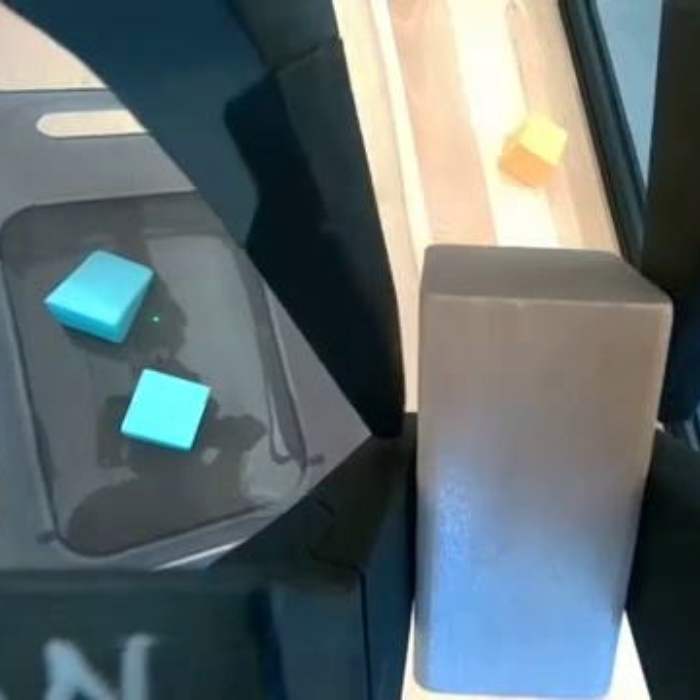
### Considering the gripper fingers open to 0.08m, is the orange block at 531,154 too wide to fit between them?
No.

### From the camera's view, to reach the small teal block at 96,300, which way must the orange block at 531,154 travel horizontally?
left

### Which way does the small teal block at 96,300 need to move relative to the camera to reach the orange block at 531,154, farther or closer?
farther

### Determine whether the orange block at 531,154 is down or up from the small teal block at 96,300 in the image.
up

